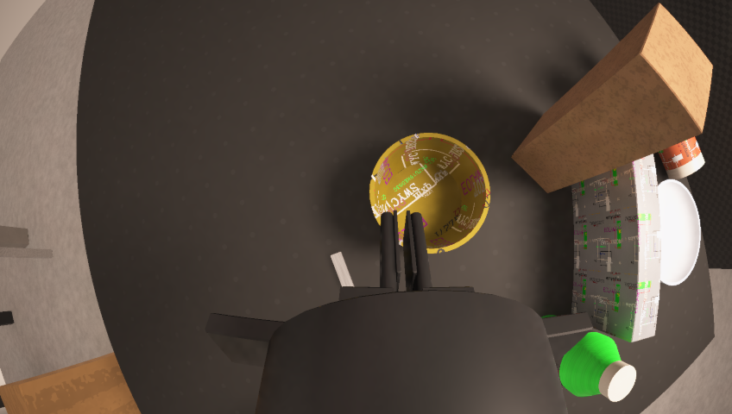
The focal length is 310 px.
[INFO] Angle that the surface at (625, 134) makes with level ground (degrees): 90
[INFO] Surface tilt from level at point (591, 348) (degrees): 60
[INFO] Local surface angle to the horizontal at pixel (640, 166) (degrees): 0
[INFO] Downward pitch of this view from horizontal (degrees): 82
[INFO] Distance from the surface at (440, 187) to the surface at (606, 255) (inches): 7
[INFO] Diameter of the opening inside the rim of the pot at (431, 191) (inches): 4
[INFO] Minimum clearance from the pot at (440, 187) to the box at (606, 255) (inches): 5
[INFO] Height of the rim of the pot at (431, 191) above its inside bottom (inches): 2
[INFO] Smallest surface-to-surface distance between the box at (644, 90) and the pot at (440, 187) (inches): 2
